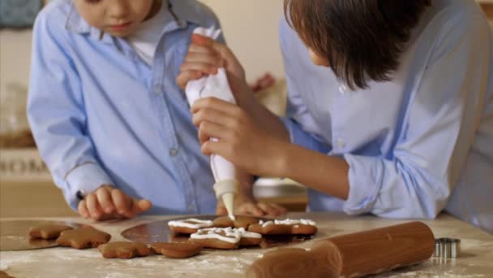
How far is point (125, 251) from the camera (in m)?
1.341
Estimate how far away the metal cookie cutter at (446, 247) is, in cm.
132.8
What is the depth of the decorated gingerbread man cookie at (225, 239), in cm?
140.1
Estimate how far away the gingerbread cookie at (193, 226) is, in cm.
148.8
